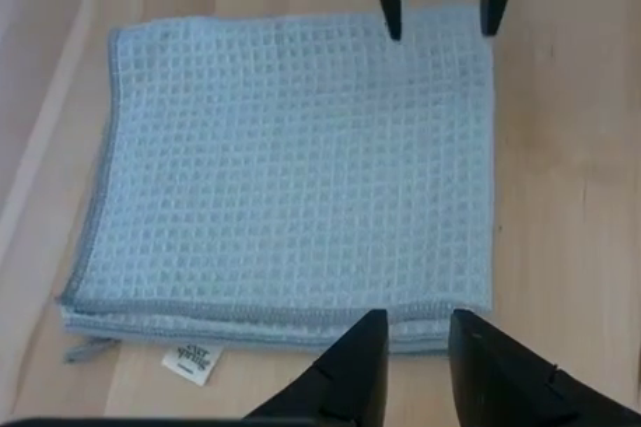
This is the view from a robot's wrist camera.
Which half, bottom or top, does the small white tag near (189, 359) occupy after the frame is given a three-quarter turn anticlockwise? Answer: Top.
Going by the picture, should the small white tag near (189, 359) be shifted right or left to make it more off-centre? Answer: Left.
